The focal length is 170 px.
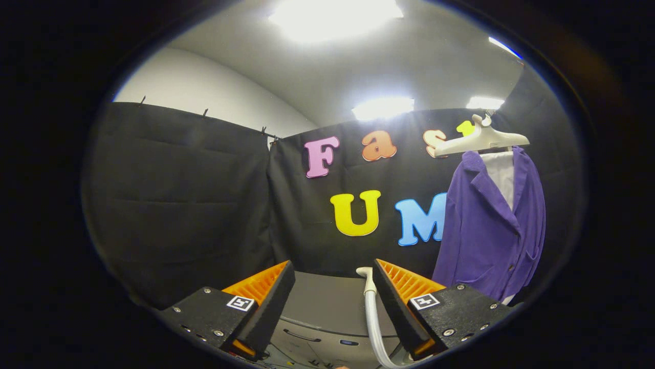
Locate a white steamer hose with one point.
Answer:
(372, 321)

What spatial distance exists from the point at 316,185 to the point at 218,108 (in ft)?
3.797

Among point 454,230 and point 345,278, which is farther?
point 345,278

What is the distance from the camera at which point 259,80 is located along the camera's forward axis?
4.744ft

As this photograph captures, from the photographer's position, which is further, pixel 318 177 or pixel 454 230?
pixel 318 177

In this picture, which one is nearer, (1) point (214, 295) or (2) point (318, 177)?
(1) point (214, 295)

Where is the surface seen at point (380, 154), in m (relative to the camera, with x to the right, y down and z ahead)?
(0.309, -0.269, 1.000)

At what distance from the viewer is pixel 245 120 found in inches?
52.51

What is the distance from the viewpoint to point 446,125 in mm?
860

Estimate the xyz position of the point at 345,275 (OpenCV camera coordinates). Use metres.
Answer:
(0.083, 0.603, 0.920)

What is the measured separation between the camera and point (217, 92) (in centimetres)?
97.1

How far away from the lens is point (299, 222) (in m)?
1.064

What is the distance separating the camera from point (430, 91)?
189.9cm

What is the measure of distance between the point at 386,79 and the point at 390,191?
1987 mm

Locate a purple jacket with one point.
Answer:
[488,231]

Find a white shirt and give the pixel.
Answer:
(501,176)

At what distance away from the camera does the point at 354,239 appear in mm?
964

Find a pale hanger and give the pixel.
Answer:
(481, 139)

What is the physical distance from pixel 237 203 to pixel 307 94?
6.535 feet

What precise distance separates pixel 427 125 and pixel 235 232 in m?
1.470

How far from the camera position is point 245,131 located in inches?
42.57
